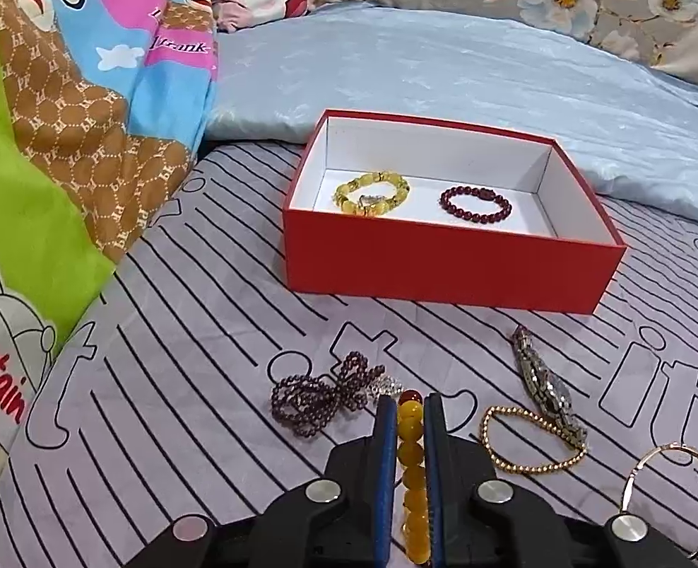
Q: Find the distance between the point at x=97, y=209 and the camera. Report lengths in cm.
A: 37.2 centimetres.
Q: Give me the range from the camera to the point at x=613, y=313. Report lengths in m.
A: 0.294 metres.
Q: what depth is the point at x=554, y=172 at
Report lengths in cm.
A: 37.8 centimetres.
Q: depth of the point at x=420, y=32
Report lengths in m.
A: 0.852 metres.
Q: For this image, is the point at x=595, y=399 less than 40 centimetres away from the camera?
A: Yes.
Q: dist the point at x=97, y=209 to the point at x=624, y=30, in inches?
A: 50.6 inches.
